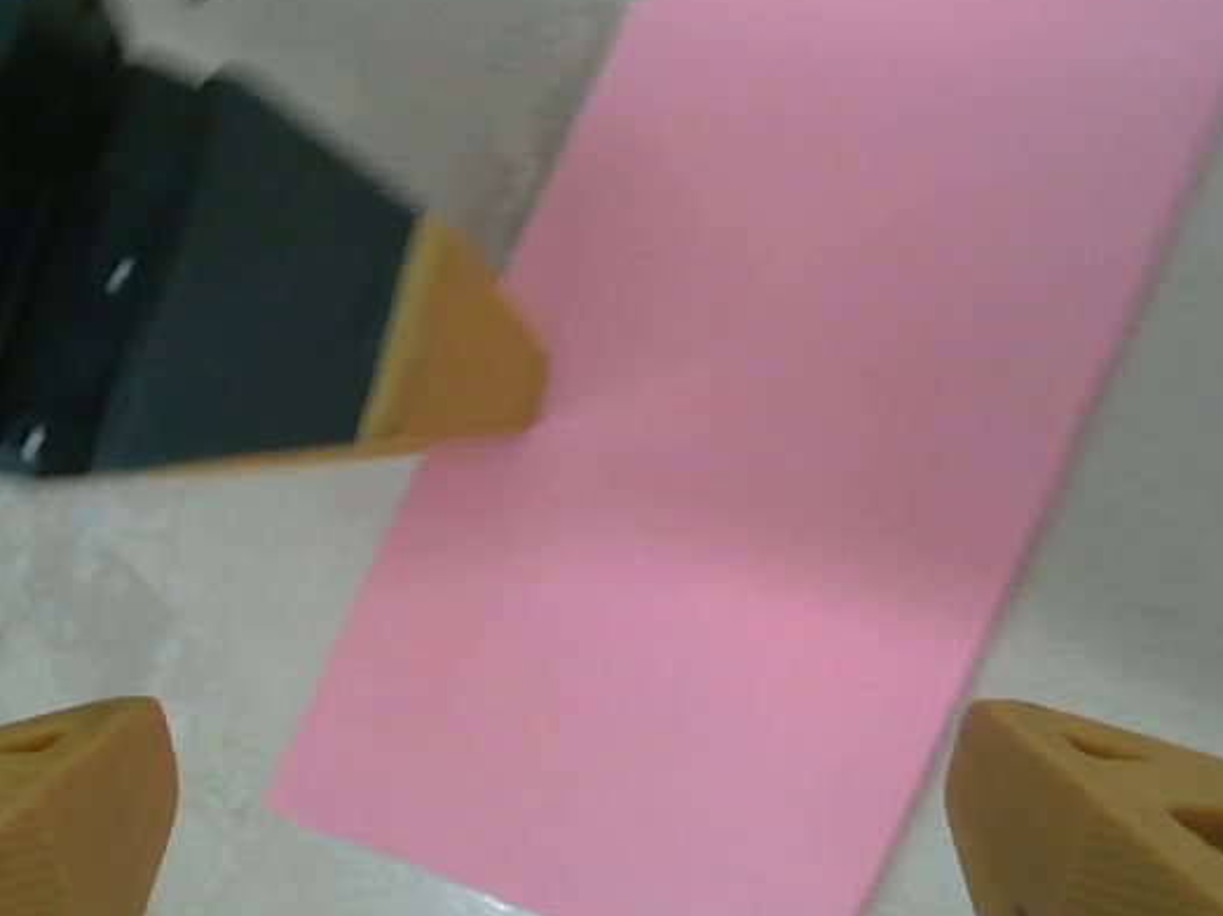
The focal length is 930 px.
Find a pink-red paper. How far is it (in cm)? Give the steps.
Location: (870, 190)
Opposite edges: (521, 255), (1047, 496)
Span in the image = √((1047 - 521)² + (496 - 255)²) = 579 px
Physical span ≈ 11.7 cm
Depth = focal length × physical span / span in the image = 930 × 11.7 / 579 = 18.8 cm
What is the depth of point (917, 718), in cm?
15.6
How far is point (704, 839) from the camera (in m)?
0.170
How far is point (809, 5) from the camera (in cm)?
18.7
